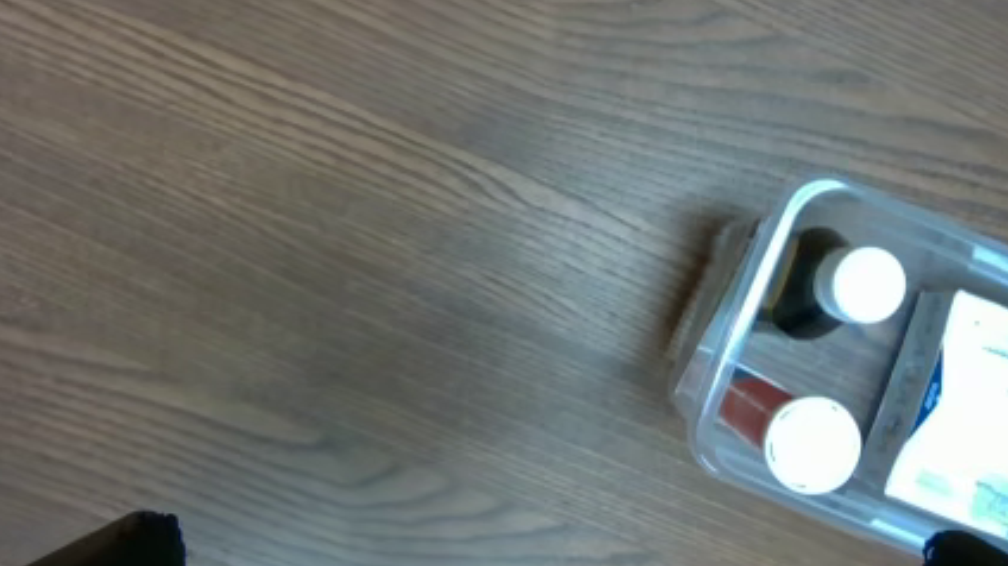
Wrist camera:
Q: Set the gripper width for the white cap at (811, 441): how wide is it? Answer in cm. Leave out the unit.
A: 3.5
